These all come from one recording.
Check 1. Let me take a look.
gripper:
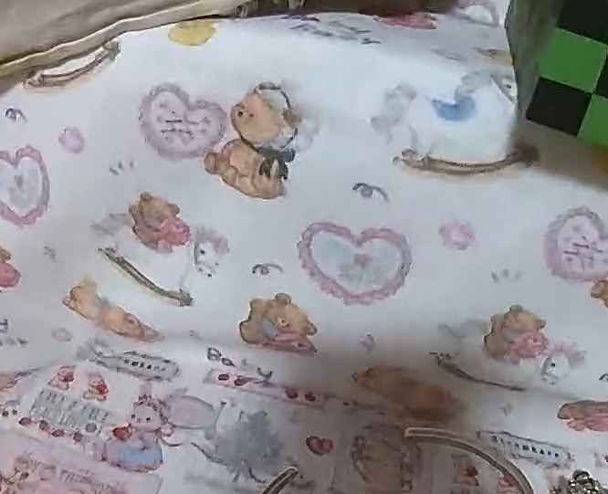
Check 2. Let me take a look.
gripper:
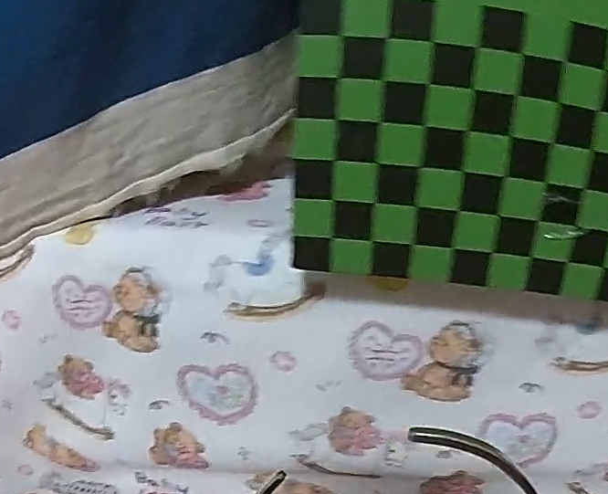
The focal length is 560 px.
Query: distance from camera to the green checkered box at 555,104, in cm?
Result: About 15.4 cm
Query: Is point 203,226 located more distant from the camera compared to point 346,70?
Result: Yep
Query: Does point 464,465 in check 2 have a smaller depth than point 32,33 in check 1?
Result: Nope
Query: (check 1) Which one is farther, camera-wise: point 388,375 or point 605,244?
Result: Point 388,375
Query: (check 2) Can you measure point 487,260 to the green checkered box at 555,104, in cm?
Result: About 5.6 cm
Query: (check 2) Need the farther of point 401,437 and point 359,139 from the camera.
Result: Point 401,437
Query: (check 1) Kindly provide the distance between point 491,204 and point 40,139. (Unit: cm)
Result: About 15.4 cm
